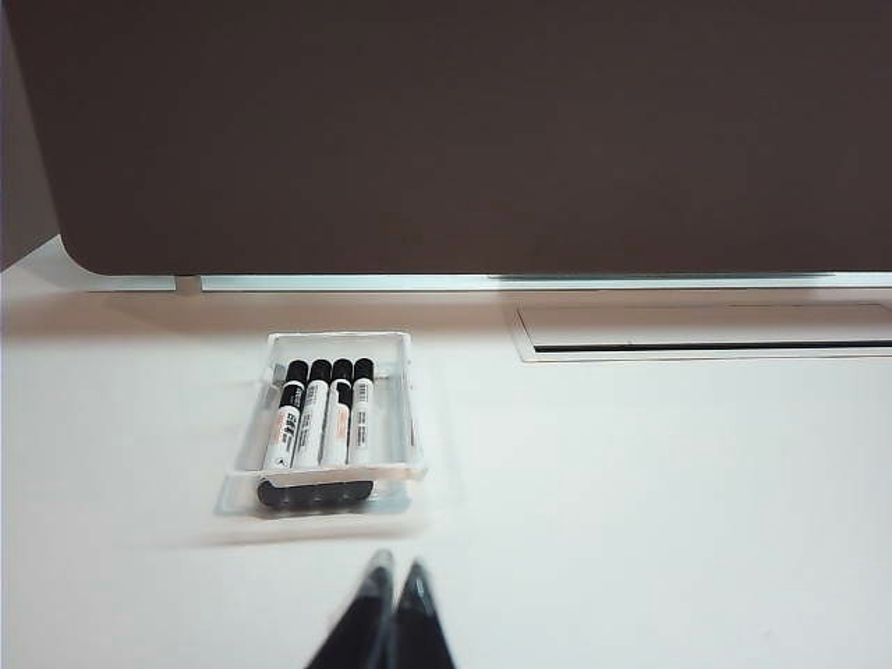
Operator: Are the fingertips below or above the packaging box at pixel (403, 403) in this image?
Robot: below
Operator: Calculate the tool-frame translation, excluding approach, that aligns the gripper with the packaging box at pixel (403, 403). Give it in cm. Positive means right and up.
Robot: -3.0, -16.4
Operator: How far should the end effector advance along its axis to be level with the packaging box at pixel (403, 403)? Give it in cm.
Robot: 28.1
